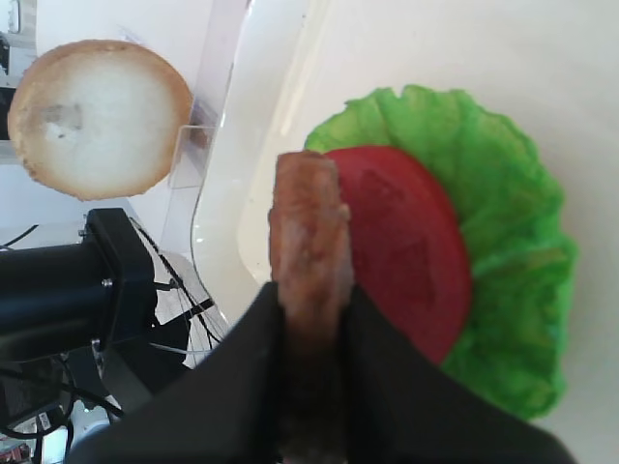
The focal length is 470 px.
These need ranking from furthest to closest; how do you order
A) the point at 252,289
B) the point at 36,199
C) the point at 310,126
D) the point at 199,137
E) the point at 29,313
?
the point at 36,199
the point at 29,313
the point at 199,137
the point at 252,289
the point at 310,126

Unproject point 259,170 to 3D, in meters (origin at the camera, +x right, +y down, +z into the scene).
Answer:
(-0.029, -0.026, 0.262)

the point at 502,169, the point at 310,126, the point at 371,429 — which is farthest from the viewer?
the point at 310,126

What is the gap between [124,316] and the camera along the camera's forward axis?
43.6cm

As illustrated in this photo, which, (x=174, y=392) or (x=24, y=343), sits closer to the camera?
(x=174, y=392)

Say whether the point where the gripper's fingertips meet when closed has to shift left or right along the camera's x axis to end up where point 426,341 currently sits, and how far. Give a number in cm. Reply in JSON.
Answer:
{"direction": "right", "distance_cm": 3.5}

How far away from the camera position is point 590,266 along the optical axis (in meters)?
0.136

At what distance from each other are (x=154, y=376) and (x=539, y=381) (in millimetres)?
397

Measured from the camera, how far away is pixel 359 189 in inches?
6.30

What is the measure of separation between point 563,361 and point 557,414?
0.017 m

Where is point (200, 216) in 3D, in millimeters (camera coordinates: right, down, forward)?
(-64, -1, 269)

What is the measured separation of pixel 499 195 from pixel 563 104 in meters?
0.034

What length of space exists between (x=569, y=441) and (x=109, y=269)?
38.4 cm

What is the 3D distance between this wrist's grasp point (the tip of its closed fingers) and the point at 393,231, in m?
0.050

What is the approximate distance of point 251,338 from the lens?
0.290 ft

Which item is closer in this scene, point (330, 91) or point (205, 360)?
point (205, 360)

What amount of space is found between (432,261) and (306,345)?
58mm

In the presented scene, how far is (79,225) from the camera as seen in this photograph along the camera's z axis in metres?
1.077

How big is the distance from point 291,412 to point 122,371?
1.324ft

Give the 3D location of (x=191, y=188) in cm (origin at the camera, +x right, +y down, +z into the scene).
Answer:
(-7.4, -1.8, 28.7)

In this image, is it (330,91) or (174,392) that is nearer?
(174,392)

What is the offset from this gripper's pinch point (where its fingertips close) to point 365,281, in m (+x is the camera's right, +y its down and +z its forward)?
(0.018, -0.011, 0.043)

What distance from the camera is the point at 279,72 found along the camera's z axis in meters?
0.235

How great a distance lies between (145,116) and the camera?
0.911 feet

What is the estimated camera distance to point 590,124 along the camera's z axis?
0.435 ft

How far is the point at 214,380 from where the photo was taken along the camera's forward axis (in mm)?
74

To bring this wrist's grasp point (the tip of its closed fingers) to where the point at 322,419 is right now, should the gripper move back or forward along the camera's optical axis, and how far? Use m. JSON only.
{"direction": "back", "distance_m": 0.020}
